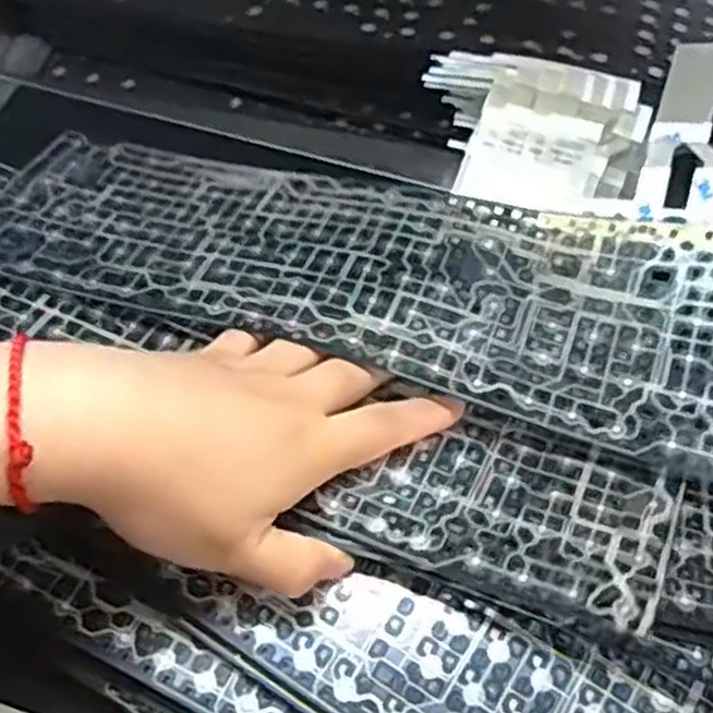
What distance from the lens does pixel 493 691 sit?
310 mm

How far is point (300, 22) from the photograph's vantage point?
1.698 feet

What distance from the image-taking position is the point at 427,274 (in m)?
0.39

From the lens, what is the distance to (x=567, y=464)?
0.35m

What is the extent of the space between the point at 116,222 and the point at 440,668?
27.3cm

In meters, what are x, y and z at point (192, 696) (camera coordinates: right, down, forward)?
(-0.064, 0.133, 0.321)

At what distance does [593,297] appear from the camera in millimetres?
384

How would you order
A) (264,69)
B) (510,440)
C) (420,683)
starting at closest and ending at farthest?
(420,683) → (510,440) → (264,69)

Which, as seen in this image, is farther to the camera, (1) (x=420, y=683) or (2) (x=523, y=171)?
(2) (x=523, y=171)

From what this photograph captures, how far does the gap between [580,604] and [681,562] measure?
0.06 metres

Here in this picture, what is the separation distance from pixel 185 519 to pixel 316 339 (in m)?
0.11

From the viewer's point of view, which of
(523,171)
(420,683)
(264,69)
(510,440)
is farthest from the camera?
(264,69)

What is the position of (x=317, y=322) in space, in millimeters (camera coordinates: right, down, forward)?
(-17, -15, 371)

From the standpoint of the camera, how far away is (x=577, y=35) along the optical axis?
19.07 inches

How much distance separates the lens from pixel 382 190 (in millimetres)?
438

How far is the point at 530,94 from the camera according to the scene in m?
0.45

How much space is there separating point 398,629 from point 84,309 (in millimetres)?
213

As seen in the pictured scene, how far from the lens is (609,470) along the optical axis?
346mm

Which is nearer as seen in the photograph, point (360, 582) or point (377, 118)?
point (360, 582)

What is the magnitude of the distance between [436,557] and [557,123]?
246mm

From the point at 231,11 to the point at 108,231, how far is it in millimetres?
176

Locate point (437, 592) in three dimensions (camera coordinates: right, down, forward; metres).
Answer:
(0.033, 0.094, 0.328)

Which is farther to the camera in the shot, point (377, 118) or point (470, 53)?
point (377, 118)
